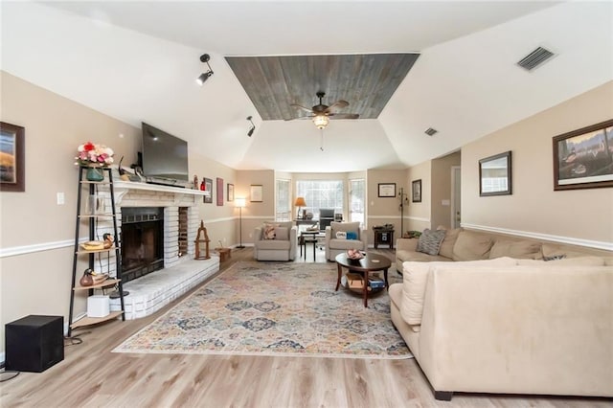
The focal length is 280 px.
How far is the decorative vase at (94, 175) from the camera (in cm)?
277.3
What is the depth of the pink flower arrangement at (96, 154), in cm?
273.6
